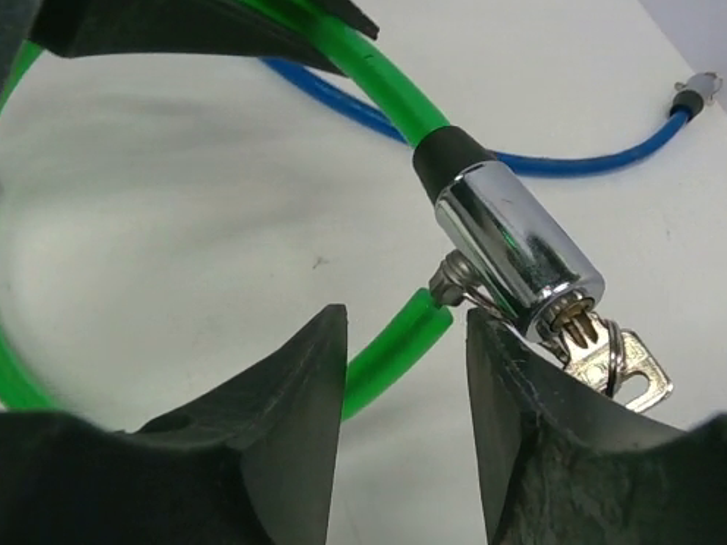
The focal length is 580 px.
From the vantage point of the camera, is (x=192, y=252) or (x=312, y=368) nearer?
(x=312, y=368)

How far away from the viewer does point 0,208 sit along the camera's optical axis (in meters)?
0.261

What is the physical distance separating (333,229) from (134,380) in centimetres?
12.1

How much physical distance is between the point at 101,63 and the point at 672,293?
14.51 inches

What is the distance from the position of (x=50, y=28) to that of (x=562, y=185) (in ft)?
1.079

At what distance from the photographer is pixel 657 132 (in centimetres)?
42.8

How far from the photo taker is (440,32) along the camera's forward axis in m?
0.426

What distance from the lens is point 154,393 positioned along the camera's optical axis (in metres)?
0.241

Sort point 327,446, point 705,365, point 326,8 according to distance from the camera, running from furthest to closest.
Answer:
1. point 705,365
2. point 326,8
3. point 327,446

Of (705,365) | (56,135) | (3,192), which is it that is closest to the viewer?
(3,192)

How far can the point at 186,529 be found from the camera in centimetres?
5.5

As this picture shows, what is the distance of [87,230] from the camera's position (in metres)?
0.267

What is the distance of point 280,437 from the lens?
0.077 m

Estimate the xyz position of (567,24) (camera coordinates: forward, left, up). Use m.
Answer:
(0.490, -0.183, 0.222)

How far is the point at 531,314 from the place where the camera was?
0.118 meters

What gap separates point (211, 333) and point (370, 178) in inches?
5.10

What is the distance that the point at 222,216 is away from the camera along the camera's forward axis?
0.956 ft

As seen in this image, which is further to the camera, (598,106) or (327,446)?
(598,106)

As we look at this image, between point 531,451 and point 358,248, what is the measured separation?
237mm

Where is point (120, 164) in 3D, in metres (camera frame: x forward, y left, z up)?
(0.289, 0.119, 0.053)

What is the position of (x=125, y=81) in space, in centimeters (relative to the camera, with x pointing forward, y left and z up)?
(31.5, 12.9, 10.4)

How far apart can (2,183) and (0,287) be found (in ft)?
0.174
